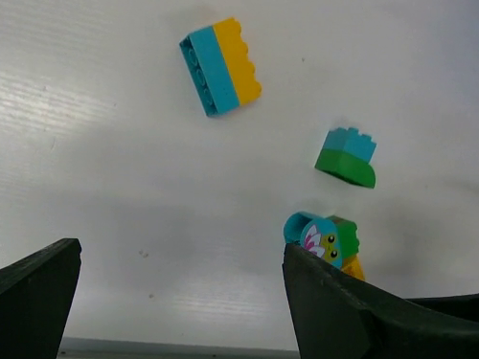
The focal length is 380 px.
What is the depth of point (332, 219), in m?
0.362
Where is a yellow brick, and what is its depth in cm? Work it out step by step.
Location: (227, 30)
Edge pixels: (224, 20), (251, 100)
Size in pixels = sqrt((251 - 224)^2 + (100 - 20)^2) = 84 px
Physical size ≈ 6.2 cm
Distance = focal length * physical size / size in pixels = 380 * 6.2 / 84 = 28.0 cm
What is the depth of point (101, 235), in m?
0.315
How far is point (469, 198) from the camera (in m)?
0.421
